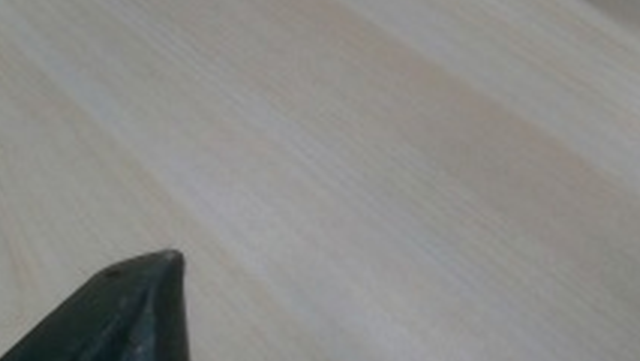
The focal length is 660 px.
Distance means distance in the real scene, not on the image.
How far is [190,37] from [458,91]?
3.29 inches

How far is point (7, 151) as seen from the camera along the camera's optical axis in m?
0.187

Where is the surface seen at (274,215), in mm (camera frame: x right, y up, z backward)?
(-11, -9, -164)

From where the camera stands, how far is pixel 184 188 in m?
0.173

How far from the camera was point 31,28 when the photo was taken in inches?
8.60

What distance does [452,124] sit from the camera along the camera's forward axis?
17.6cm

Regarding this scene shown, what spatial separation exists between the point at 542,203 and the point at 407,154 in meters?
0.037

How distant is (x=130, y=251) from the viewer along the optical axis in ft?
0.535

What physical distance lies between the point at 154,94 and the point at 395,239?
85 millimetres

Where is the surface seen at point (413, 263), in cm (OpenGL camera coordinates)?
(2.2, -1.9, -15.1)

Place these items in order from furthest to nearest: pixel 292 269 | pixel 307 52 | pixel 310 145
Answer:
1. pixel 307 52
2. pixel 310 145
3. pixel 292 269

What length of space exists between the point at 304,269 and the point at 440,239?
33mm

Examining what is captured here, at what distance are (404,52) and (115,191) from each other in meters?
0.089

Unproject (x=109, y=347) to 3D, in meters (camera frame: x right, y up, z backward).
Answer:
(-0.023, -0.019, -0.073)

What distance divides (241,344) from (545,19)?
131 millimetres

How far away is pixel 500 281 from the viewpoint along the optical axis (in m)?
0.146

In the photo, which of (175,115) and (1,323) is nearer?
(1,323)

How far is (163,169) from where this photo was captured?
17.7 cm

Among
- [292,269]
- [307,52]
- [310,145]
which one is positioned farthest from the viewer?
[307,52]

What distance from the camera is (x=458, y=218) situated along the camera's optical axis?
158 mm

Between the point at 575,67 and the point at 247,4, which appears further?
the point at 247,4

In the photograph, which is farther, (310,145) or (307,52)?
(307,52)

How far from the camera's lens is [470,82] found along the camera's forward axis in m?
0.184
